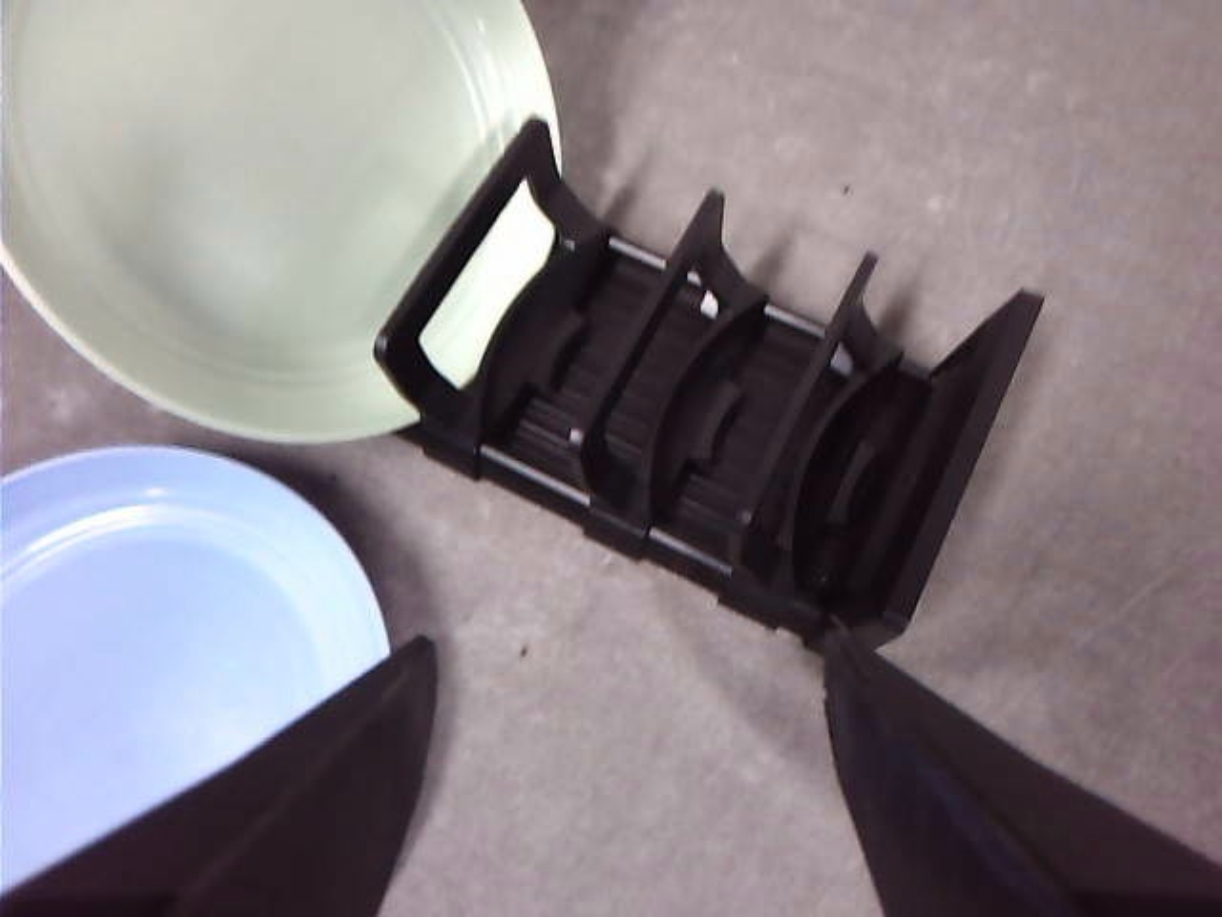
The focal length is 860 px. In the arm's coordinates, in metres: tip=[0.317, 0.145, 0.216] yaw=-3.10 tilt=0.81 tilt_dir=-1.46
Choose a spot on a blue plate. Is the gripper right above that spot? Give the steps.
Blue plate: pixel (165, 629)
Spot straight below the gripper: (664, 778)
Gap right in the picture ~ -0.178 m
Gap up in the picture ~ 0.048 m
Picture right, in the arm's axes = (cos(yaw), sin(yaw)) = (cos(-3.10), sin(-3.10)) = (-0.999, -0.042)
Picture up, in the arm's axes = (-sin(yaw), cos(yaw)) = (0.042, -0.999)
Move = gap right * picture right + gap up * picture up = -0.178 * (-0.999, -0.042) + 0.048 * (0.042, -0.999) = (0.180, -0.040) m
Target = tip + move = (0.317, 0.145) + (0.180, -0.040) = (0.497, 0.105) m
Length of the move = sqrt(0.180**2 + (-0.040)**2) = 0.184 m
Lined up (within 0.02 m)? 0.184 >= 0.02, so no
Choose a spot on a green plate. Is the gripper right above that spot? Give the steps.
Green plate: pixel (251, 193)
Spot straight below the gripper: (664, 778)
Gap right in the picture ~ -0.131 m
Gap up in the picture ~ 0.172 m
Picture right, in the arm's axes = (cos(yaw), sin(yaw)) = (cos(-3.10), sin(-3.10)) = (-0.999, -0.042)
Picture up, in the arm's axes = (-sin(yaw), cos(yaw)) = (0.042, -0.999)
Move = gap right * picture right + gap up * picture up = -0.131 * (-0.999, -0.042) + 0.172 * (0.042, -0.999) = (0.138, -0.166) m
Target = tip + move = (0.317, 0.145) + (0.138, -0.166) = (0.455, -0.021) m
Length of the move = sqrt(0.138**2 + (-0.166)**2) = 0.216 m
Lined up (within 0.02 m)? 0.216 >= 0.02, so no
